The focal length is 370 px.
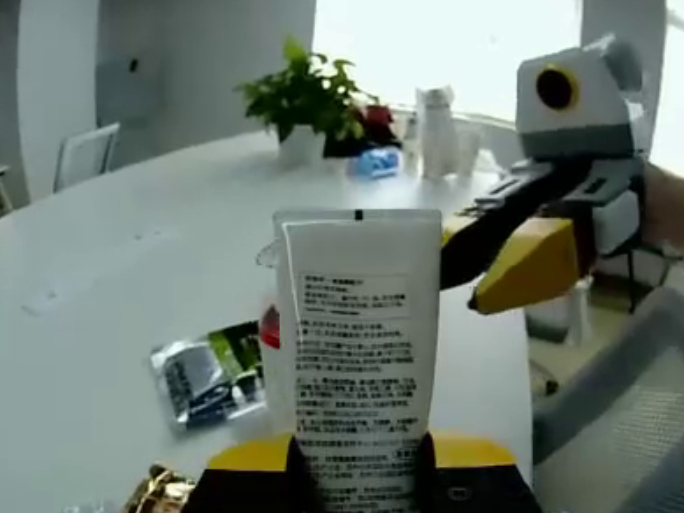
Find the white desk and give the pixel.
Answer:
[9, 354]

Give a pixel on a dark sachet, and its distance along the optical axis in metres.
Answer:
(206, 376), 0.307 metres

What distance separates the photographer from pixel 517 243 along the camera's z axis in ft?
0.399

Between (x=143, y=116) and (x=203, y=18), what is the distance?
0.964 metres

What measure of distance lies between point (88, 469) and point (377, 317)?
0.895 feet

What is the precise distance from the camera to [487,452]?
83 millimetres

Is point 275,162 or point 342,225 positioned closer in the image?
point 342,225

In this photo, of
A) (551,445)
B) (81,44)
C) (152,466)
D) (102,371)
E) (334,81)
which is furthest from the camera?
(81,44)

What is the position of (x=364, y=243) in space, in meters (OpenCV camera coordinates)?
(0.006, -0.003, 0.090)

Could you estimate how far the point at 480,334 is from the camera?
0.394 m

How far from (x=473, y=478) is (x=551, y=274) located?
0.080 metres

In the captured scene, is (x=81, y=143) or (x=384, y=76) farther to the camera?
(x=384, y=76)

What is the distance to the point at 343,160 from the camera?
117.2 centimetres

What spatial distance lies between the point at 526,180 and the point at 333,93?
91.3cm

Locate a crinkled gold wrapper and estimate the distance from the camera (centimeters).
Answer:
(159, 494), 19.8 centimeters

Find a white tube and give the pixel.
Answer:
[356, 406]

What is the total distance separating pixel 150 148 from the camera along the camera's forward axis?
2.733 meters

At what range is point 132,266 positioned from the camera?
1.599ft

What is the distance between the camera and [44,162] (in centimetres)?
190.6

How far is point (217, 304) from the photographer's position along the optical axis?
16.47 inches

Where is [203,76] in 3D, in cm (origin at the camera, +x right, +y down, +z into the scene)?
(-102.4, -134.6, 239.2)

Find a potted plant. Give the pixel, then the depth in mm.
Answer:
(305, 104), 962 mm
